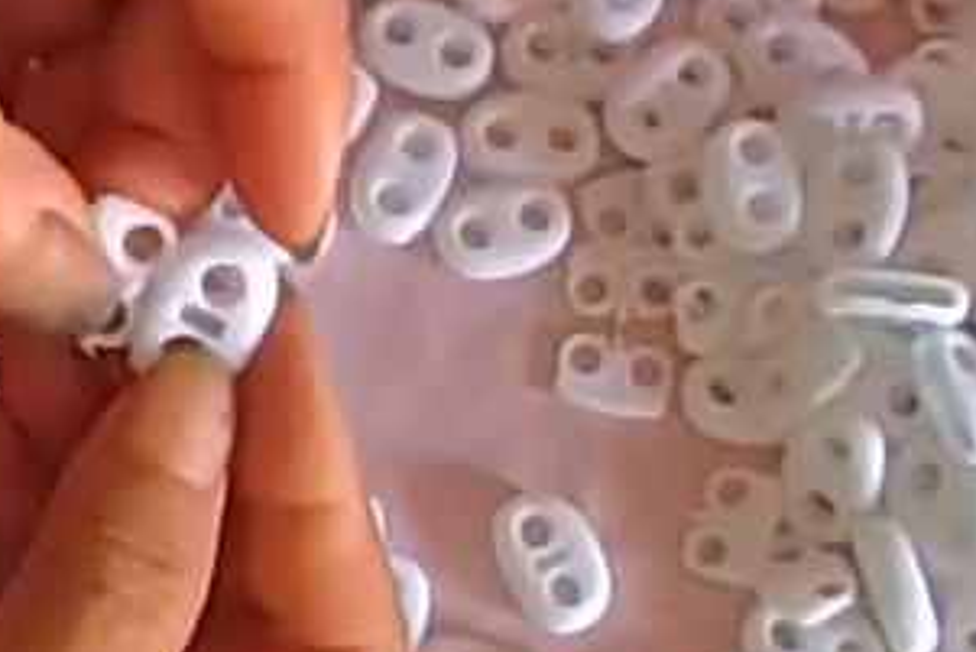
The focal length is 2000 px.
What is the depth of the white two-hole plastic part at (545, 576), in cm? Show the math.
Opposite edges: (551, 496), (551, 637)
Physical span ~ 2.2 cm
Span in pixels = 637 - 496 = 141 px
Distance = focal length * physical span / span in pixels = 2000 * 2.2 / 141 = 31.2 cm
